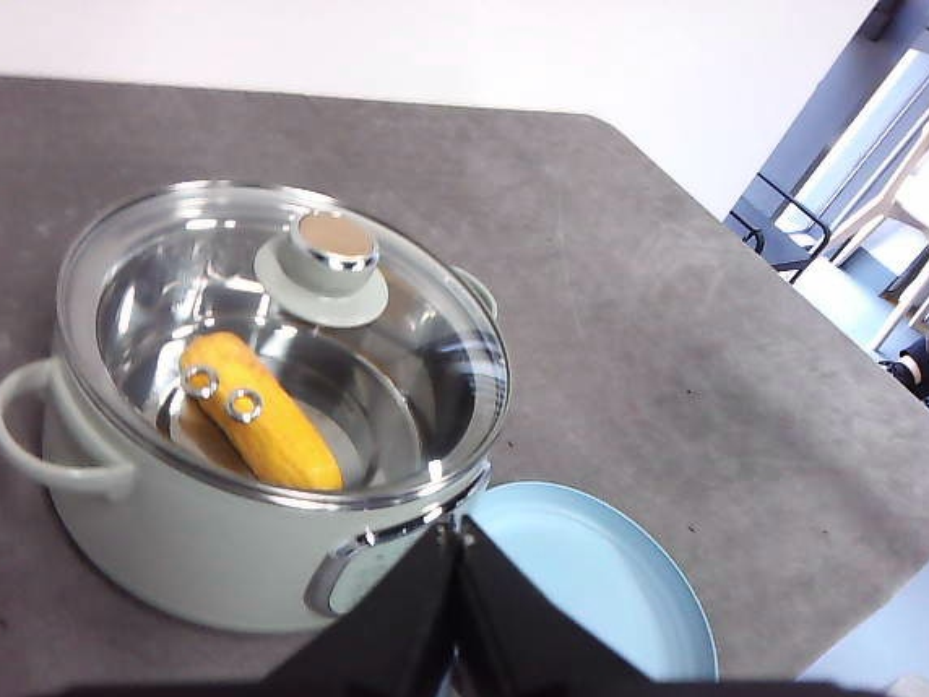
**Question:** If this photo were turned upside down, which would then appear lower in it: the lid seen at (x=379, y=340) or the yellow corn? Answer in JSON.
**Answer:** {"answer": "the lid"}

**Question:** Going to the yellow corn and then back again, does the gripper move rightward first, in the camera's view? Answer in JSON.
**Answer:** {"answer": "no"}

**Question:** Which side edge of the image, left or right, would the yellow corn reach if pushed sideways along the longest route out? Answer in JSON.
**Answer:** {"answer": "right"}

